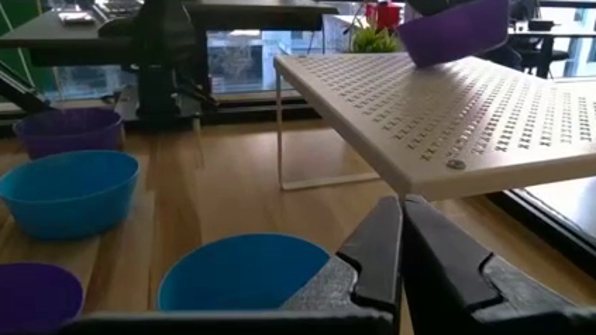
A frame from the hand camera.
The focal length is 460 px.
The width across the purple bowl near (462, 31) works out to 5cm.
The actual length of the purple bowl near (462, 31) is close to 10cm.
